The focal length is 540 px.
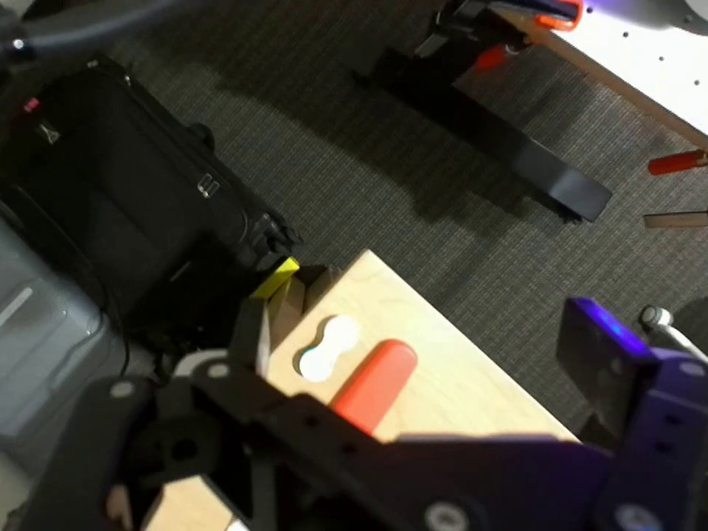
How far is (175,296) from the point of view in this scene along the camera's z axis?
1040 millimetres

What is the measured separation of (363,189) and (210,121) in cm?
39.3

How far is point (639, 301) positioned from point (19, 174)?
4.554 feet

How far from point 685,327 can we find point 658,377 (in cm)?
143.6

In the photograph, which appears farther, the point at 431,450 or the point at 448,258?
the point at 448,258

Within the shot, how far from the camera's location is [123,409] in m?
0.098

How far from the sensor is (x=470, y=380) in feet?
1.682

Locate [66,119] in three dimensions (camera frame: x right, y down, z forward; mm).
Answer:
(-557, -284, 1013)

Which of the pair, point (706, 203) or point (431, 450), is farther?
point (706, 203)

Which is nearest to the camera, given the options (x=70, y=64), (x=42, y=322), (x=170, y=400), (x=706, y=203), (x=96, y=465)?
(x=96, y=465)

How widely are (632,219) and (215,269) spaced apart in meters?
0.969

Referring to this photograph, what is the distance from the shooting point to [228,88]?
1245mm

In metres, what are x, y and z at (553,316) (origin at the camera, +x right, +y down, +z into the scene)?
(0.477, 0.122, 1.340)

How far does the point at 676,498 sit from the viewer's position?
0.251 feet

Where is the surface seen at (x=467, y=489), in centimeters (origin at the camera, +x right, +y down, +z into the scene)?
(1.7, 3.5, 8.5)

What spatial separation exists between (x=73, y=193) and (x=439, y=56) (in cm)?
79.6

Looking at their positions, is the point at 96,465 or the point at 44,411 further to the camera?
the point at 44,411

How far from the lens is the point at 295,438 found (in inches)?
3.41

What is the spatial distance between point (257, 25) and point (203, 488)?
105.8 centimetres

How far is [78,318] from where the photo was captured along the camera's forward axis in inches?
40.65

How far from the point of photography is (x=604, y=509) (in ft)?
0.245

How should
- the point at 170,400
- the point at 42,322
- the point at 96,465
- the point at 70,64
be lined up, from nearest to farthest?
the point at 96,465 < the point at 170,400 < the point at 42,322 < the point at 70,64

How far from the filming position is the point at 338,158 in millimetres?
1274
